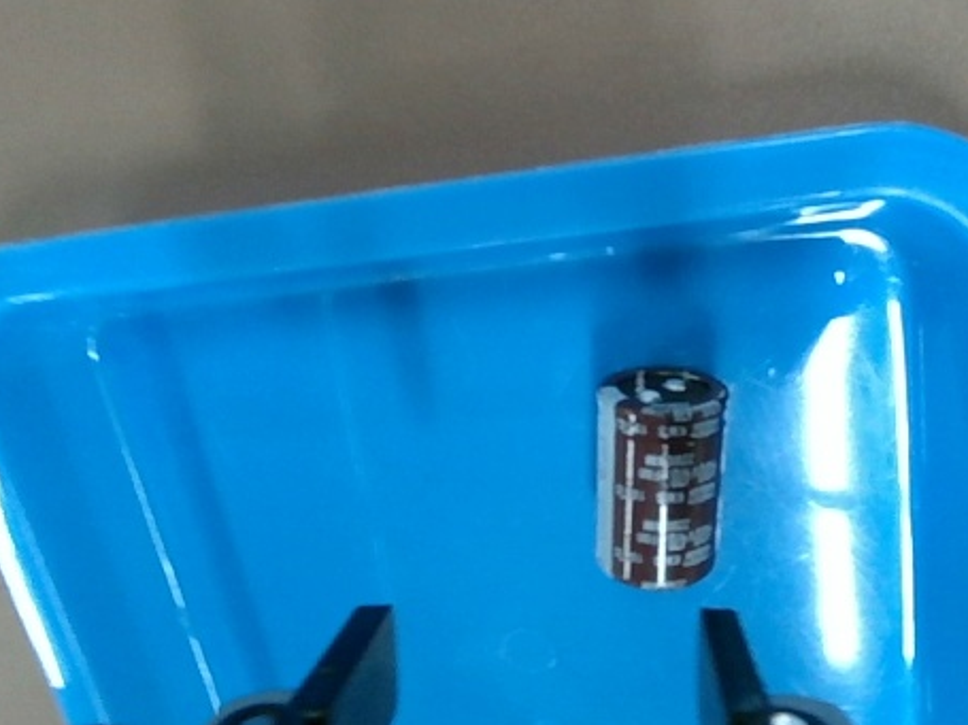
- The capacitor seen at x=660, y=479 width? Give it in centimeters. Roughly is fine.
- ~3 cm
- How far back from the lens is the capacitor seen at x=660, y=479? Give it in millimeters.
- ~182 mm
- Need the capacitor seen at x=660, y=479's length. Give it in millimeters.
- ~51 mm
